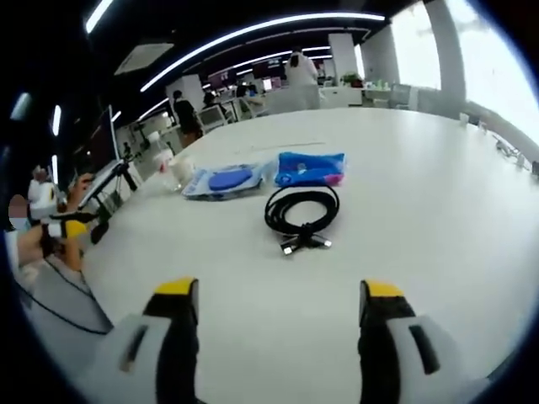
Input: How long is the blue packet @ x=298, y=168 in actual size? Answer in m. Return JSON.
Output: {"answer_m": 0.128}
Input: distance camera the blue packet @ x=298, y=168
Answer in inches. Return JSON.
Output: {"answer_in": 13.6}
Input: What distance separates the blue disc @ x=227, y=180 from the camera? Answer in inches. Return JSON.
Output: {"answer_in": 14.8}
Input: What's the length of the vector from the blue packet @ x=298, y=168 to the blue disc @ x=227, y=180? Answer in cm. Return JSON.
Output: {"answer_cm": 15.5}
